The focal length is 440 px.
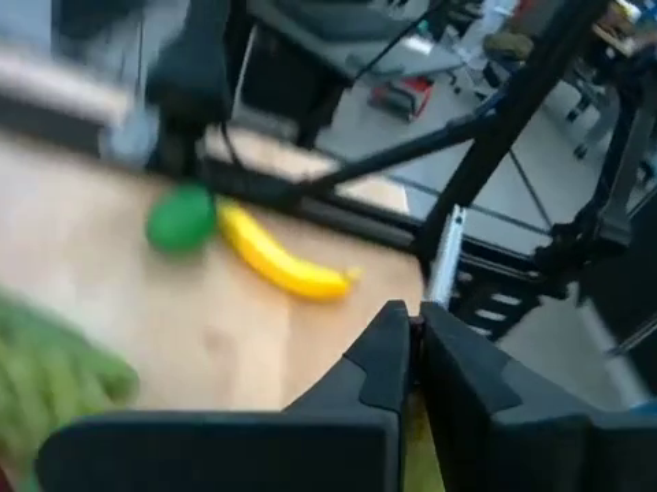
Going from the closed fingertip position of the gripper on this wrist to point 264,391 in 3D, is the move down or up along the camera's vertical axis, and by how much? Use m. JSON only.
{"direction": "down", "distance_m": 0.115}

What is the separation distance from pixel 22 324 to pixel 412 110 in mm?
3149

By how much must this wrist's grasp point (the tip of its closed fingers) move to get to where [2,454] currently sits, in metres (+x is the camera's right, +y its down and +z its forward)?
(-0.230, 0.115, 0.196)

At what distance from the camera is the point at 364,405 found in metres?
0.060

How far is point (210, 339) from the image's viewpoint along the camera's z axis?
438 mm

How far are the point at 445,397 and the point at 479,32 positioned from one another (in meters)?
4.315

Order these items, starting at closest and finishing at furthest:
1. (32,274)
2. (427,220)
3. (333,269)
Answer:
(32,274), (333,269), (427,220)

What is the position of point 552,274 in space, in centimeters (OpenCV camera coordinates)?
(36.2, 4.5, 68.3)

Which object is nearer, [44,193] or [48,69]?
[44,193]

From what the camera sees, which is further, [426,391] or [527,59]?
[527,59]

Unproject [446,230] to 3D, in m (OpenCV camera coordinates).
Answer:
(0.161, -0.021, 0.590)

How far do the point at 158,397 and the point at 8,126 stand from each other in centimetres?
38.0

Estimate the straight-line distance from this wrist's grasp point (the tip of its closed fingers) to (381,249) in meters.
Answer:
0.533

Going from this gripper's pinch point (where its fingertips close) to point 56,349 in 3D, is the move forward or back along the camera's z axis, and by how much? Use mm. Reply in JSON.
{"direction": "forward", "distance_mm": 224}

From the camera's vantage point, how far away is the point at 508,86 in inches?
19.42

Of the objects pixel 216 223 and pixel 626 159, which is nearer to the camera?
pixel 216 223

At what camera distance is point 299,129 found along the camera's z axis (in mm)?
1854

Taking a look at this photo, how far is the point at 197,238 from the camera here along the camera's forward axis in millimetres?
474

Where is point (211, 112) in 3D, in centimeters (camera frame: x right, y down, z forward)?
(-13.3, -15.3, 52.4)

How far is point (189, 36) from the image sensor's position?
497 millimetres

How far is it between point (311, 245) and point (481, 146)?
0.249 metres

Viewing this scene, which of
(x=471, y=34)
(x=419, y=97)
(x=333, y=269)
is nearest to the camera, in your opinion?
(x=333, y=269)

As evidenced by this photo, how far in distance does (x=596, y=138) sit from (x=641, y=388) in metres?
2.872

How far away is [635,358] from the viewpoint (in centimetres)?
203.6

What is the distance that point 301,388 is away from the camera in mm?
431

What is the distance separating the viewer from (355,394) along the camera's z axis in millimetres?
63

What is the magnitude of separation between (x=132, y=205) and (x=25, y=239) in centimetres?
11.2
